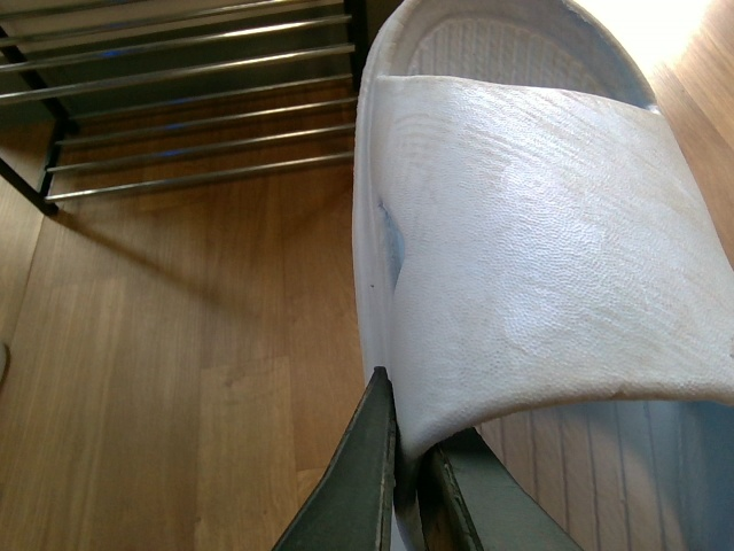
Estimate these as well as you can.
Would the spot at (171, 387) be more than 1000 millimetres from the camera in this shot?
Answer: No
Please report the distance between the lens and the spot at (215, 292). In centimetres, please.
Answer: 60.0 centimetres or so.
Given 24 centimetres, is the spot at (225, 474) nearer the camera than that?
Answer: No
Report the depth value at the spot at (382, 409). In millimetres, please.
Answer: Maybe 77 millimetres.
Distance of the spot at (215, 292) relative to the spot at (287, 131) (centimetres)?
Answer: roughly 30.5 centimetres
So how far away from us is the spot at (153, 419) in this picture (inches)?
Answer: About 20.6 inches from the camera.
